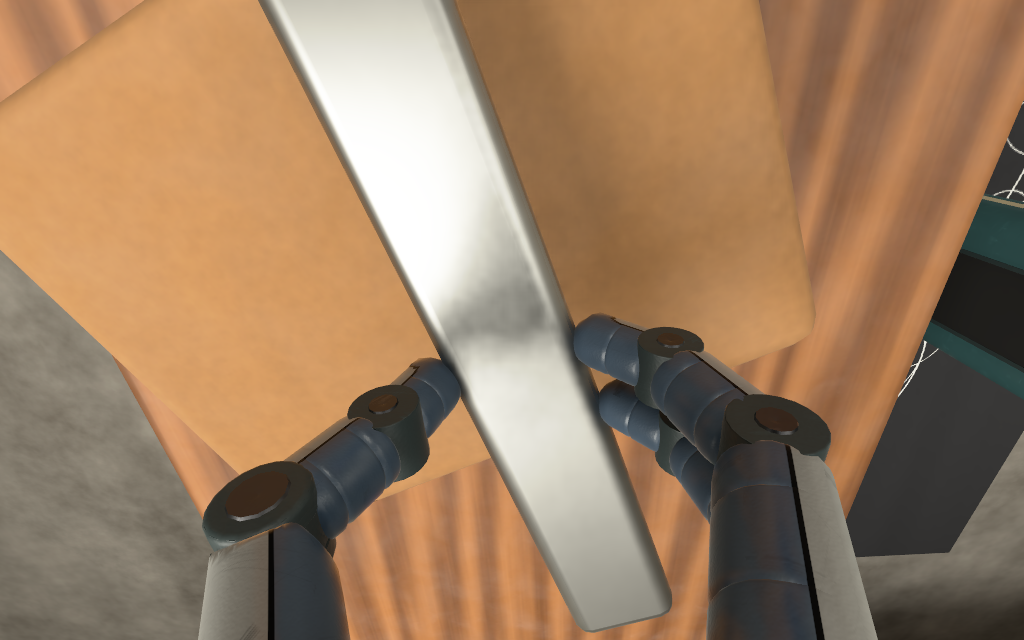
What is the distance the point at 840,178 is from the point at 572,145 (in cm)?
28.8

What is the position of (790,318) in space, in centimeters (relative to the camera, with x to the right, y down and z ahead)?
(10.5, -0.1, 16.7)

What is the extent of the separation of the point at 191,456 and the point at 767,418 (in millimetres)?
518

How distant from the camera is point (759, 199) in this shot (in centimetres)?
14.7

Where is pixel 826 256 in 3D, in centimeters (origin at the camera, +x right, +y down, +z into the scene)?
(24.6, -5.0, 34.7)

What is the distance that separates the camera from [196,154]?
138mm

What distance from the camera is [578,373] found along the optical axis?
0.111 metres

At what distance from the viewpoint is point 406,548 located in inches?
19.66

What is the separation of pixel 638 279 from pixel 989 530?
2.482 metres

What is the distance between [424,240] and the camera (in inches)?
3.82

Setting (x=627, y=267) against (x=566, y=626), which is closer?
(x=627, y=267)

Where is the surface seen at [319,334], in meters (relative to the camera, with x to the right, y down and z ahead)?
(-0.073, 0.005, 0.167)

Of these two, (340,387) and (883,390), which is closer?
(340,387)

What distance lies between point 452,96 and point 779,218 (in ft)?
0.396

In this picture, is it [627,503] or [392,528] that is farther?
[392,528]

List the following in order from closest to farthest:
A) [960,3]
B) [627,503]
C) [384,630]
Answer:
[627,503] → [960,3] → [384,630]

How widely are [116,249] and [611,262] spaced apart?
0.170 metres

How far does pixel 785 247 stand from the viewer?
0.155 meters

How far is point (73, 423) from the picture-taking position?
4.565 ft

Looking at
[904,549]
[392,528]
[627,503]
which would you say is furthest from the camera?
[904,549]

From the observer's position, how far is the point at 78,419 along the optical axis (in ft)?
4.542

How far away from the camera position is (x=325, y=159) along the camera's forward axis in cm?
13.9

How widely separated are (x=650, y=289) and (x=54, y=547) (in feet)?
8.081
